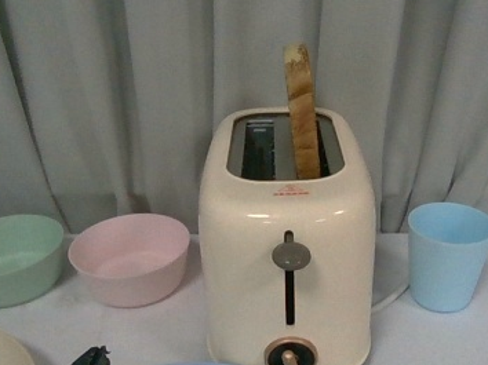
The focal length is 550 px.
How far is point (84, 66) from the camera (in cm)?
50.4
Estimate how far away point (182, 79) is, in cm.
51.0
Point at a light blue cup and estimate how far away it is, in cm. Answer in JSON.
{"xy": [436, 262], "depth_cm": 48.0}
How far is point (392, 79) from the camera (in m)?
0.492
